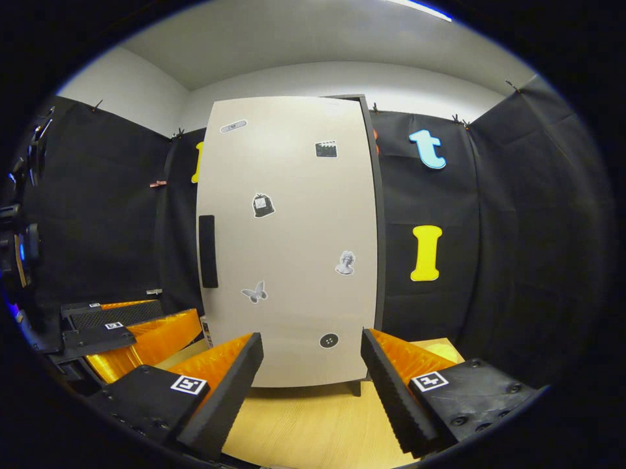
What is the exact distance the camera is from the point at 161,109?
2.961ft

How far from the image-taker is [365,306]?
0.330 metres

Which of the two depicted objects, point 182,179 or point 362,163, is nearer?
point 362,163

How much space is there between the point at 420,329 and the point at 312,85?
1682 mm

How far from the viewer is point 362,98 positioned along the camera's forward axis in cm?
36.0

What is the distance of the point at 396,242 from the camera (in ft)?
2.804

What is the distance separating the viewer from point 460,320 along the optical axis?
2.582 ft

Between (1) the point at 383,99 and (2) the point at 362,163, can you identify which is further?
(1) the point at 383,99

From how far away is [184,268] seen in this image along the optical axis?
0.896m

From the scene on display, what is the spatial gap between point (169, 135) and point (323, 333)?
4.967 feet

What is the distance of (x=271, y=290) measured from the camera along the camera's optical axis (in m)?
0.307

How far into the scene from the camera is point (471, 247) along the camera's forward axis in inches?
31.31

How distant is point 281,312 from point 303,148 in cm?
31.0

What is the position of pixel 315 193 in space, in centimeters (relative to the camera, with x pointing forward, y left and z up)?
(32.4, -0.4, 7.3)

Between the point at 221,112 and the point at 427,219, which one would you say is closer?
the point at 221,112

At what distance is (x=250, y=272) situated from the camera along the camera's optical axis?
0.303 m

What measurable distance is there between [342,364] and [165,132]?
1.607 meters

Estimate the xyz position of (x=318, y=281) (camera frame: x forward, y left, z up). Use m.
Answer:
(0.319, -0.009, -0.084)

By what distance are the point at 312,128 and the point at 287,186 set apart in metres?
0.136

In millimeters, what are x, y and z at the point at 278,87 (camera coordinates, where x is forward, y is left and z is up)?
(1023, 216, 1089)

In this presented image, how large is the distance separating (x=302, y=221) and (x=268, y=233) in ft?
0.181
